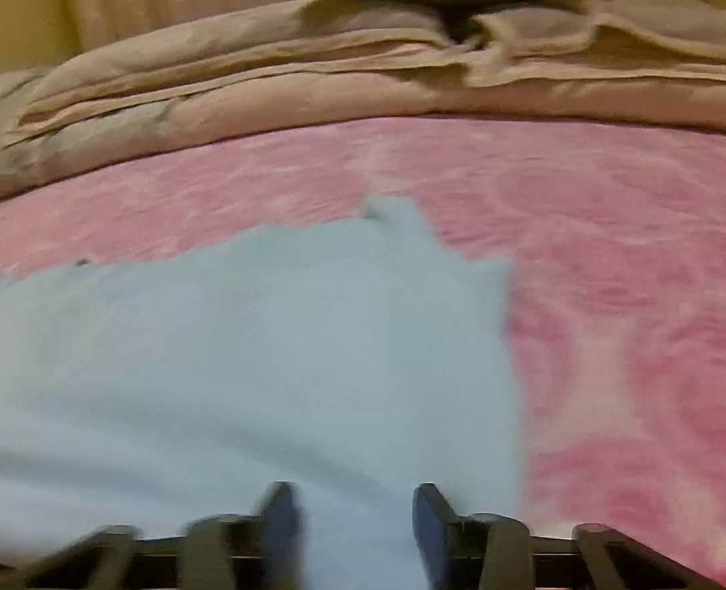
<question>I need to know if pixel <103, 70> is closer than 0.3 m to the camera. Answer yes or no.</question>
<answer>no</answer>
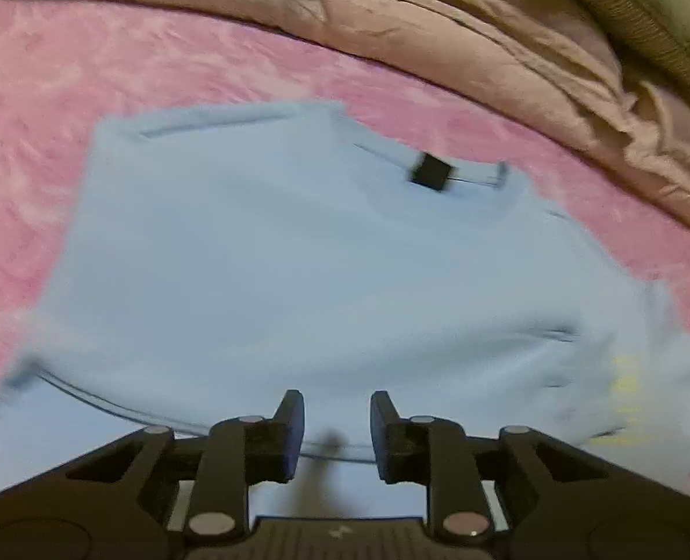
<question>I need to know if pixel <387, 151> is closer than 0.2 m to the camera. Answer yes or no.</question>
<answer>no</answer>
